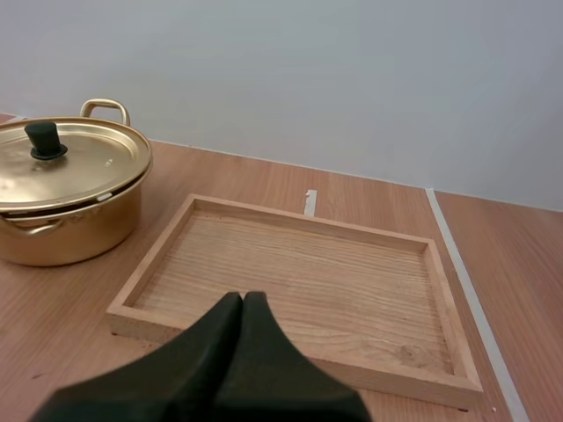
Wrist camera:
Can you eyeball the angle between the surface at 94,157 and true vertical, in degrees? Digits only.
79
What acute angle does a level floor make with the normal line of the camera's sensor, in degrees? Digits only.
36
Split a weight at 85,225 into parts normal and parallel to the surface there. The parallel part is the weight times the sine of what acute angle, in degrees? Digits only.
77
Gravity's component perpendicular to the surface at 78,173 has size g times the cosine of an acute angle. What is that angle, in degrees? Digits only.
6
